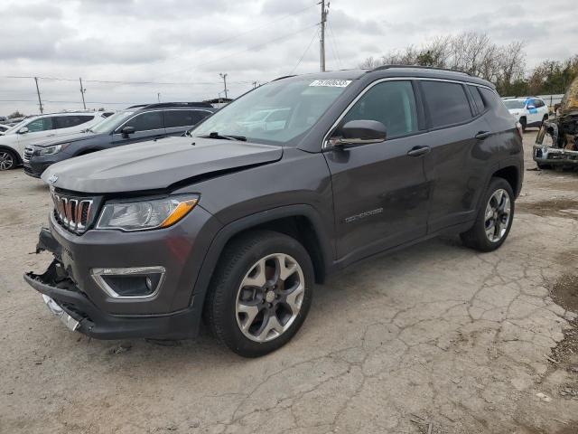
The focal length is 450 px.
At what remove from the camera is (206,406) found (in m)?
2.50

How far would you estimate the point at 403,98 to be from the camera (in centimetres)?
376

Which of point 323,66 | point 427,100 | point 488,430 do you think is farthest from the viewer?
point 323,66

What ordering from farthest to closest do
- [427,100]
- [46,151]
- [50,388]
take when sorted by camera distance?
[46,151], [427,100], [50,388]

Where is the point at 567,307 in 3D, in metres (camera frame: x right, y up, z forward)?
(2.19, -0.71, 3.56)

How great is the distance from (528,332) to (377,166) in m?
1.57

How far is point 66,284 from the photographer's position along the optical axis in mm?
2795

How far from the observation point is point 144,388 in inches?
106

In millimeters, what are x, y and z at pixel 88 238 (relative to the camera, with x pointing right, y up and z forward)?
(-1075, -114, 2439)

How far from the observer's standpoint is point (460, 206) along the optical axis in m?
4.21

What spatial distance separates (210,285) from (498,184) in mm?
3369

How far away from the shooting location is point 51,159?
9.30 meters

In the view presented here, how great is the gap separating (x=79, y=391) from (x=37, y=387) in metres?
0.28

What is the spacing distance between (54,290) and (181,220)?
947 mm

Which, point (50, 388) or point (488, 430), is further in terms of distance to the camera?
point (50, 388)

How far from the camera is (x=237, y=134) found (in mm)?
3520

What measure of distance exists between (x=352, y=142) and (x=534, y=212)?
184 inches

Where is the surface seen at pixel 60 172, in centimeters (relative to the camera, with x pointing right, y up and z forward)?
(-144, 28, 285)

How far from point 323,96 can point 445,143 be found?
124cm

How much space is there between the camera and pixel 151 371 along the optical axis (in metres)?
2.85

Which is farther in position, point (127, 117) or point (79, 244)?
point (127, 117)

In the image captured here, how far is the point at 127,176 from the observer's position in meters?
2.46

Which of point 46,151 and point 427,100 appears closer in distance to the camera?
point 427,100
